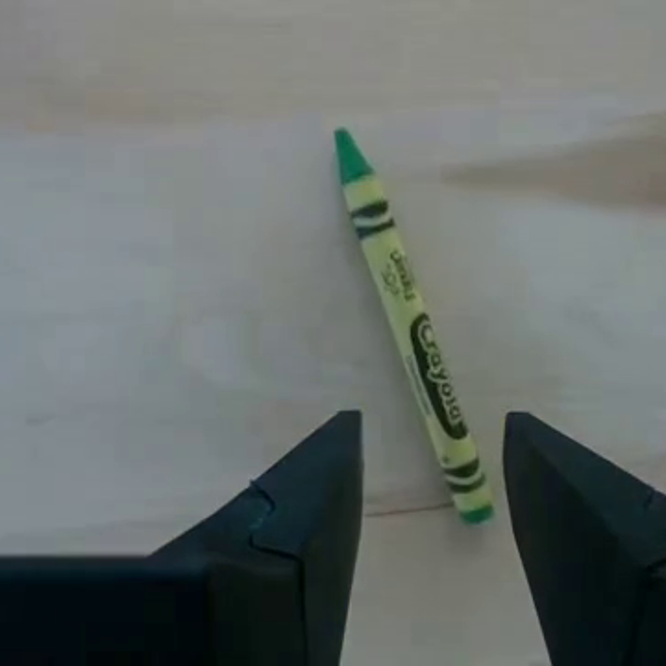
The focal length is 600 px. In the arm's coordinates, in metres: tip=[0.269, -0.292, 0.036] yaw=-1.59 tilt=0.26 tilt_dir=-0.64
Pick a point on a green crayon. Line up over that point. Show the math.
Green crayon: at (413, 320)
Spot straight below the gripper: (413, 407)
Offset right in the image ≈ 0.001 m
Offset up in the image ≈ 0.020 m
Image right, in the arm's axes = (cos(yaw), sin(yaw)) = (cos(-1.59), sin(-1.59)) = (-0.019, -1.000)
Image up, in the arm's axes = (-sin(yaw), cos(yaw)) = (1.000, -0.019)
Move = offset right × image right + offset up × image up = 0.001 × (-0.019, -1.000) + 0.020 × (1.000, -0.019) = (0.020, -0.001) m
New position = tip + move = (0.269, -0.292) + (0.020, -0.001) = (0.289, -0.293) m
Length of the move = √(0.020² + (-0.001)²) = 0.02002 m
Already lined up (within 0.02 m)? 0.02002 ≥ 0.02, so no
